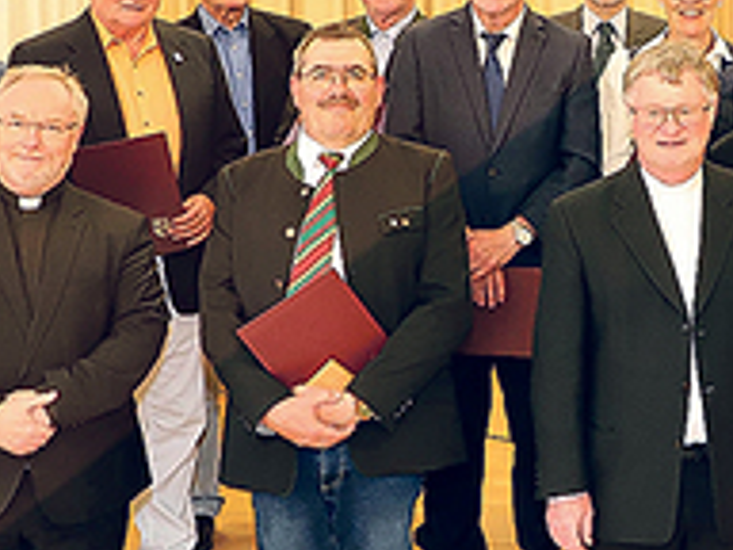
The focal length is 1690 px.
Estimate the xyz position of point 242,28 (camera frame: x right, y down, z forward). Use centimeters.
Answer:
(-31, -64, 450)

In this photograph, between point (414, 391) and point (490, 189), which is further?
point (490, 189)

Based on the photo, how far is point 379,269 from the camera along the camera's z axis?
3240 millimetres

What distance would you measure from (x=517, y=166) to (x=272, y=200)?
709 millimetres

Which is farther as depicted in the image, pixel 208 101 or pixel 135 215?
pixel 208 101

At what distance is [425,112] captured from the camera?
3871mm

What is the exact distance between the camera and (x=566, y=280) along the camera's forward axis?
3.08 meters

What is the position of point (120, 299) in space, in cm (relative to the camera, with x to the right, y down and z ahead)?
(-47, 5, 333)

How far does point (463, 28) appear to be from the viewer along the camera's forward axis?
388cm

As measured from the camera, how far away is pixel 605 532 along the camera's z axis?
3.07m

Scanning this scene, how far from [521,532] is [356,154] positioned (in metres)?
1.18

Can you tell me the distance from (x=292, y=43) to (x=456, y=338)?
149 centimetres

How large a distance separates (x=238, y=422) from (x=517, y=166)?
3.10 ft

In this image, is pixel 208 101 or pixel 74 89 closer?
pixel 74 89

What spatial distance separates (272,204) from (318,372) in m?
0.35

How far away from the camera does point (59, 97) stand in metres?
3.31

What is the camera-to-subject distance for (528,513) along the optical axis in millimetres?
3958

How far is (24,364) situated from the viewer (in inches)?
129

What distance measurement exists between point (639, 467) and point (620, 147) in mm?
1040

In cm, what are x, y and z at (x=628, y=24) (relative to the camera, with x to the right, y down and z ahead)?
(65, -62, 418)

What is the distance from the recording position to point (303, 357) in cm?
313
